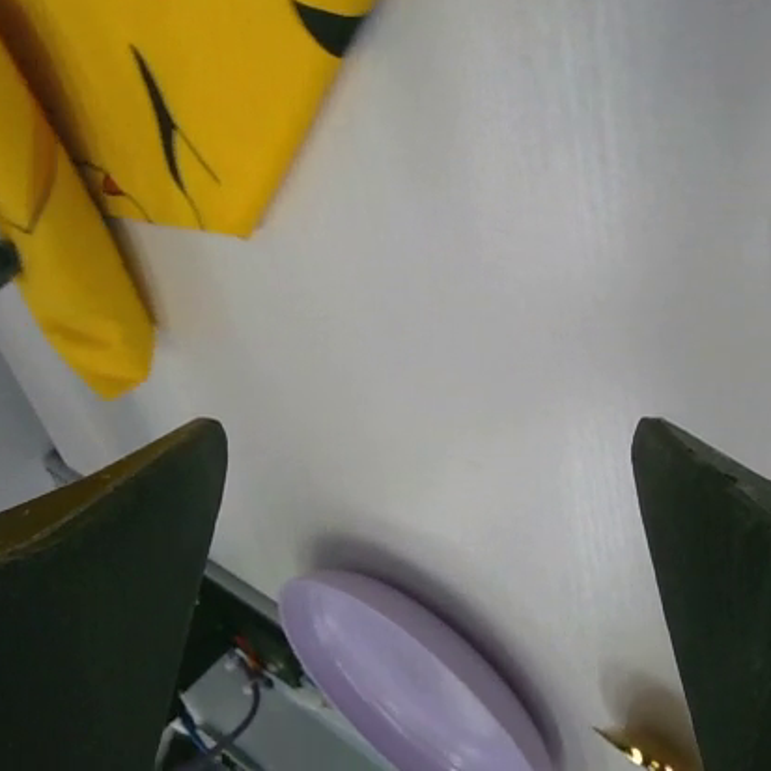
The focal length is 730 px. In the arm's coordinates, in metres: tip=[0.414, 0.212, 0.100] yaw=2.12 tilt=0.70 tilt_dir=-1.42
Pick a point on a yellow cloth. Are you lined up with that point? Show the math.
Yellow cloth: at (167, 15)
Going straight down, the gripper lands at: (604, 273)
Offset right in the image: about -0.164 m
Offset up in the image: about 0.045 m
Image right, in the arm's axes = (cos(yaw), sin(yaw)) = (cos(2.12), sin(2.12)) = (-0.522, 0.853)
Image up, in the arm's axes = (-sin(yaw), cos(yaw)) = (-0.853, -0.522)
Move = offset right * image right + offset up * image up = -0.164 * (-0.522, 0.853) + 0.045 * (-0.853, -0.522) = (0.047, -0.163) m
Goal = tip + move = (0.414, 0.212) + (0.047, -0.163) = (0.461, 0.049) m
Length of the move = sqrt(0.047^2 + (-0.163)^2) = 0.170 m
Lined up (within 0.02 m)? 0.170 >= 0.02, so no
